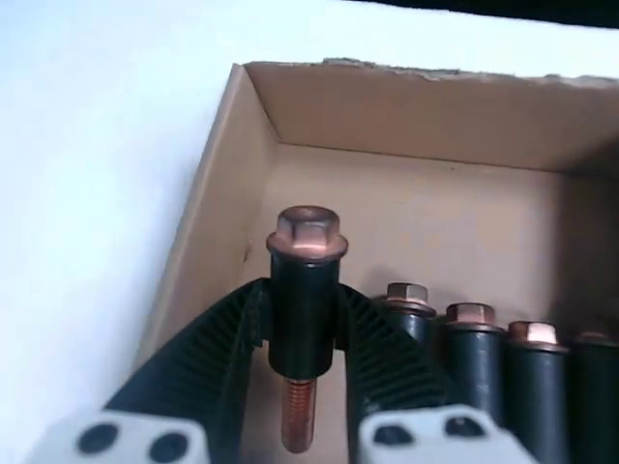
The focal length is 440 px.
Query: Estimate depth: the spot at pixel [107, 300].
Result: 7.4 in
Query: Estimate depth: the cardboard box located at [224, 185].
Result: 6.4 in
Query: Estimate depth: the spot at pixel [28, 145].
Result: 8.9 in
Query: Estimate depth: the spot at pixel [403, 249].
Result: 7.0 in
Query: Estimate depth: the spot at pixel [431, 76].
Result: 6.0 in
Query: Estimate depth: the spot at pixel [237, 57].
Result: 8.7 in
